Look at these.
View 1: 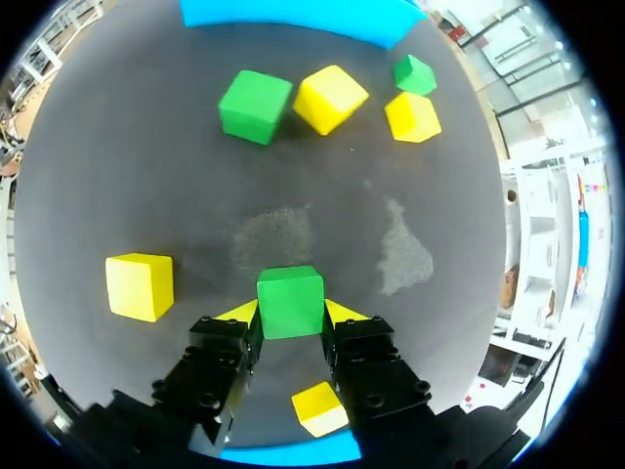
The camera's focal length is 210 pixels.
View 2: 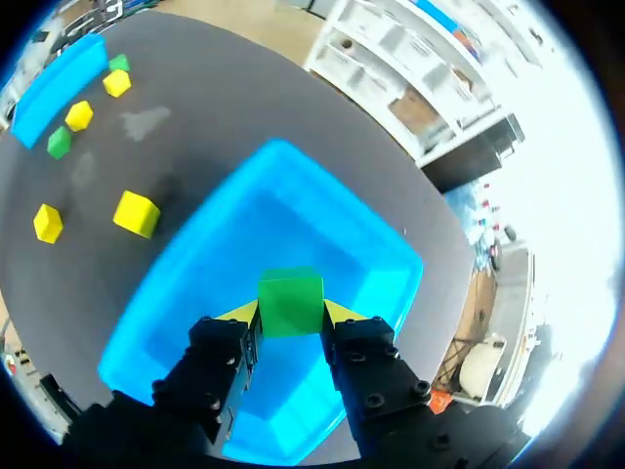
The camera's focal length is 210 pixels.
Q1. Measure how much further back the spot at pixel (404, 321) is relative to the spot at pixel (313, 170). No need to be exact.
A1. 81 mm.

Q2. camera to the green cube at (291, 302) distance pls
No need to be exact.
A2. 99 mm.

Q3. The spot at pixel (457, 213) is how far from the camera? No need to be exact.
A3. 1062 mm.

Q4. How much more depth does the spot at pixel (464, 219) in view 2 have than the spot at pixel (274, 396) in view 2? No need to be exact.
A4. 834 mm.

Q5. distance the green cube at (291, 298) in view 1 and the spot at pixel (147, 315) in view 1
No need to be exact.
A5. 70 mm.

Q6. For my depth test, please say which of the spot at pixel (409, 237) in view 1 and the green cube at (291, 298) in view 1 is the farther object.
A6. The spot at pixel (409, 237) in view 1.

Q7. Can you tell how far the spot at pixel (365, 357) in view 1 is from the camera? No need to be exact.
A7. 63 mm.

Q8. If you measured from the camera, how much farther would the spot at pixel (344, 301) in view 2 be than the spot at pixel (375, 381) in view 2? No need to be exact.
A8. 146 mm.

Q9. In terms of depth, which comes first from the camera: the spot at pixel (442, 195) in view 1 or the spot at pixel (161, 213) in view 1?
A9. The spot at pixel (161, 213) in view 1.

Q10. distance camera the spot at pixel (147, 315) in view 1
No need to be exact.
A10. 71 mm.

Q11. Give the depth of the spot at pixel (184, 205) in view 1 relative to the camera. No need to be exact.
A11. 105 mm.

